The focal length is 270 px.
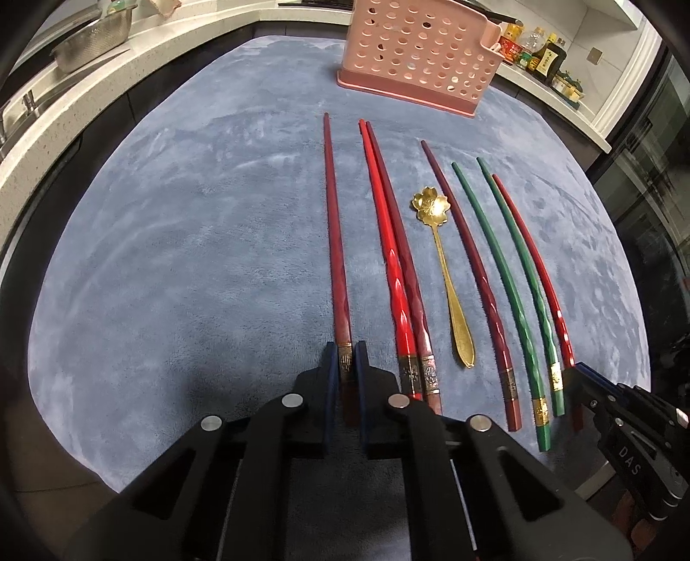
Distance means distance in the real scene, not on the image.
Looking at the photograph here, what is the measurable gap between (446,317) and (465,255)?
5.0 cm

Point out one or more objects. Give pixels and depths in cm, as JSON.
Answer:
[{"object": "dark red chopstick", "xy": [334, 241], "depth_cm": 15.2}]

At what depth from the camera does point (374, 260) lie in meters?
0.152

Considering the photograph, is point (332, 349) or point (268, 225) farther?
point (268, 225)

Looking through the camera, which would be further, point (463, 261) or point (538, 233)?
point (538, 233)

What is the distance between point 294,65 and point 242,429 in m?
0.397

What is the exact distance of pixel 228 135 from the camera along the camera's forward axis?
0.183m

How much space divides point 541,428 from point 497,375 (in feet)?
0.182

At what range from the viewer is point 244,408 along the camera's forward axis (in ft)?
0.349

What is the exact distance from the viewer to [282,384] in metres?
0.115

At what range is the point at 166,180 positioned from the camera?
0.155 m

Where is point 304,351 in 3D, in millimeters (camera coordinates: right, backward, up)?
(-20, -123, -34)

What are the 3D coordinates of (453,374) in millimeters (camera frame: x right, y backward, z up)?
(58, -129, -51)

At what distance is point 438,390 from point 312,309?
0.077 meters

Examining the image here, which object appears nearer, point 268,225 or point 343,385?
point 343,385

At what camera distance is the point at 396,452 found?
0.062m

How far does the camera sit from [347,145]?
0.195m

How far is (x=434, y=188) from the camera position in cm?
17.2
